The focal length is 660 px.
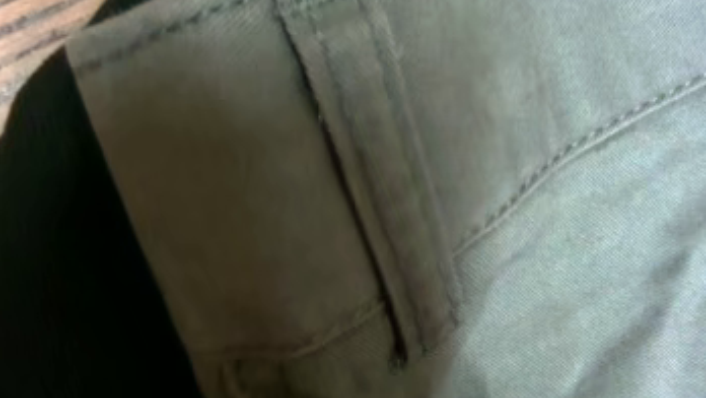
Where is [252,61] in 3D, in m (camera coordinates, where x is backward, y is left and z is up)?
(-0.081, 0.012, 0.017)

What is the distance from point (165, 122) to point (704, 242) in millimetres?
88

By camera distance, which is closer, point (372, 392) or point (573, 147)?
point (372, 392)

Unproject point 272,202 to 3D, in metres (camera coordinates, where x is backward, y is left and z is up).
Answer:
(-0.082, 0.010, 0.000)

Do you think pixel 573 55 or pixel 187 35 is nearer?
pixel 187 35

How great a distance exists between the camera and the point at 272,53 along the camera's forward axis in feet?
0.27

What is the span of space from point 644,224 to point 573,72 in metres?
0.03

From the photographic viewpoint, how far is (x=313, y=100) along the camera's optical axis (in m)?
0.08

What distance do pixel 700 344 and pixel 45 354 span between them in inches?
3.90

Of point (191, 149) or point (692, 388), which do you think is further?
point (692, 388)

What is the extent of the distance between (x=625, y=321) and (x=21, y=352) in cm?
8.8

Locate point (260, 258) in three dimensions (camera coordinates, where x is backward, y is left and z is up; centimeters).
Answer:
(-8.1, 1.1, -0.7)

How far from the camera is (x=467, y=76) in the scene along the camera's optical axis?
0.10m

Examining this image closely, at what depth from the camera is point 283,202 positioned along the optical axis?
0.269ft

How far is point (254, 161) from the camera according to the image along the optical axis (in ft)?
0.27

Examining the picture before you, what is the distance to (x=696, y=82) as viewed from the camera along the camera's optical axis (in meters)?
0.11

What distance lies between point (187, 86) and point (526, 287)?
0.188ft

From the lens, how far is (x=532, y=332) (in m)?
0.10

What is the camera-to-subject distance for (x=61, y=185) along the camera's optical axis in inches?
3.29

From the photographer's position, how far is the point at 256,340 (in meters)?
0.08
